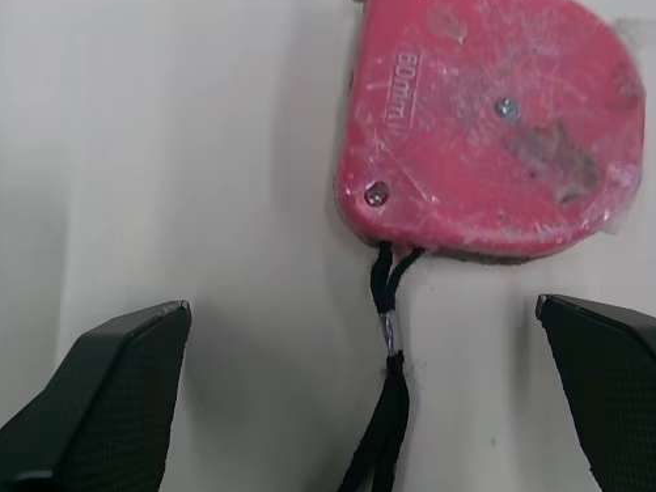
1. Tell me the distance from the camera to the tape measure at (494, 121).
10.2 centimetres.
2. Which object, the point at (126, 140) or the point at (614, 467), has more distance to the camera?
The point at (126, 140).
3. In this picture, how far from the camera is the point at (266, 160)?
11.3 centimetres.
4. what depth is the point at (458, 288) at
10.9 centimetres.
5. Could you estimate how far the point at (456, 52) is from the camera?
10.4 centimetres.
